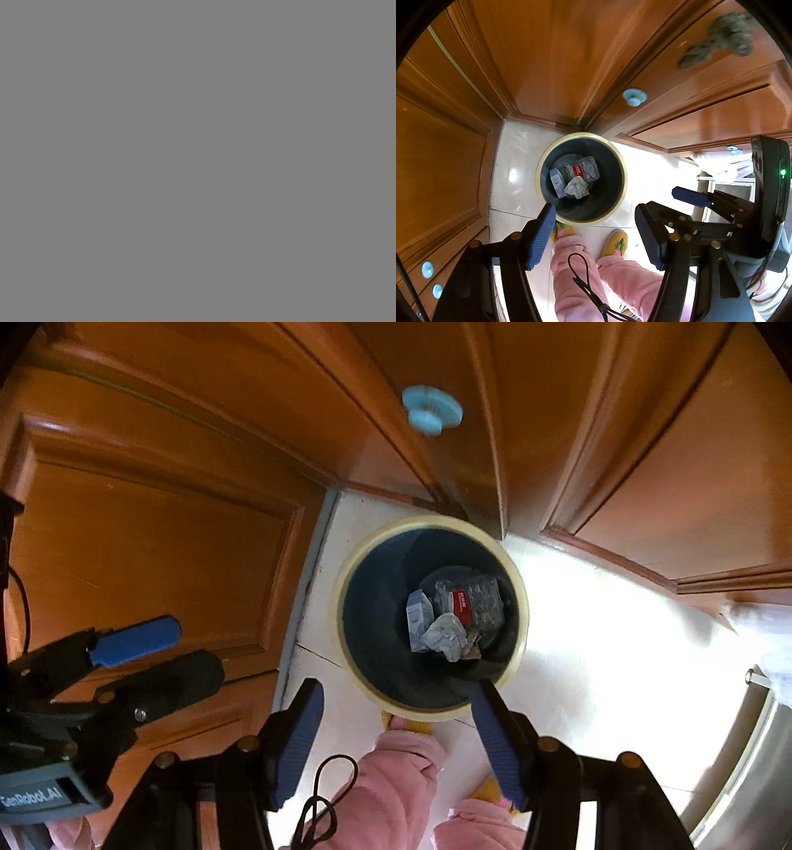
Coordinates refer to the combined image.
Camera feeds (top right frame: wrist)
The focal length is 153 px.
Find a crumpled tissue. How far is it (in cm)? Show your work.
Position in the image: (576, 190)
Edge pixels: (570, 196), (585, 182)
Apparent span = √((585 - 570)² + (196 - 182)²) = 21 px
Actual span ≈ 7.5 cm
Distance = focal length · actual span / apparent span = 153 · 7.5 / 21 = 54.6 cm
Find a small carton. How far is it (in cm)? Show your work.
Position in the image: (556, 182)
Edge pixels: (552, 168), (563, 196)
Apparent span = √((563 - 552)² + (196 - 168)²) = 30 px
Actual span ≈ 11.2 cm
Distance = focal length · actual span / apparent span = 153 · 11.2 / 30 = 57.1 cm
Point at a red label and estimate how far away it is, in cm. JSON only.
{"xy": [577, 170], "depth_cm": 56.8}
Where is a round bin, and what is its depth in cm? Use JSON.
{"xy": [544, 158], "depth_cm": 36.0}
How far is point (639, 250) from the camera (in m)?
0.698
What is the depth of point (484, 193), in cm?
43.7
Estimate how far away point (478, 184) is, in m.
0.383
